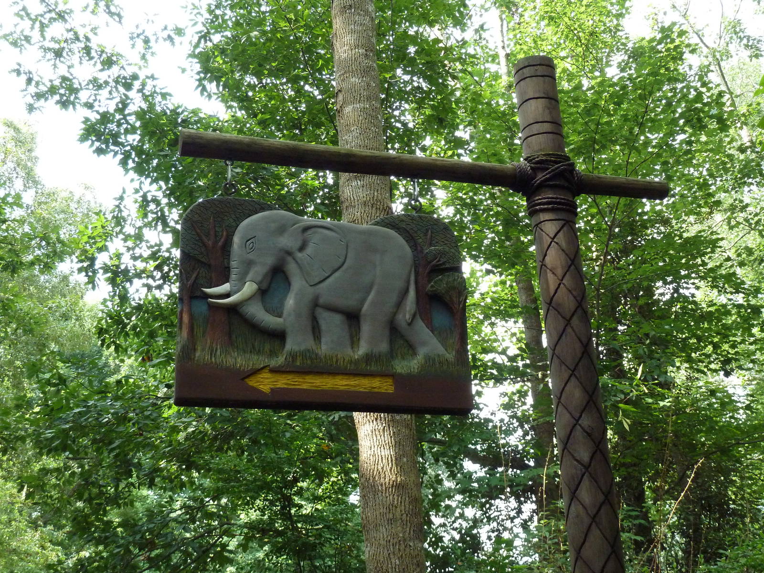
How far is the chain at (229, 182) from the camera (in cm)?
382.9
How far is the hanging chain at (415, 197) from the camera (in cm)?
404.9
